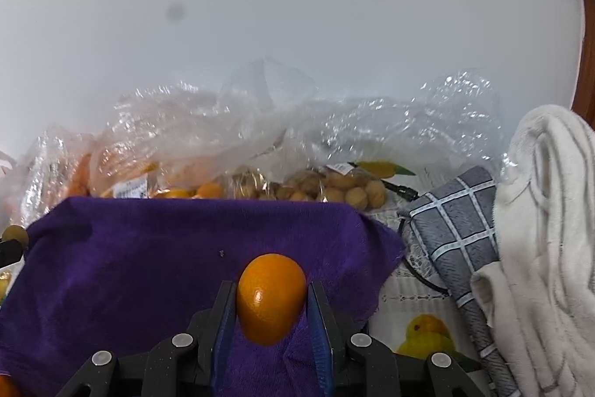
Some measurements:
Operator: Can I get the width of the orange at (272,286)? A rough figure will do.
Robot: ~3 cm
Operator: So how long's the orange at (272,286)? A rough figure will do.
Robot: ~4 cm
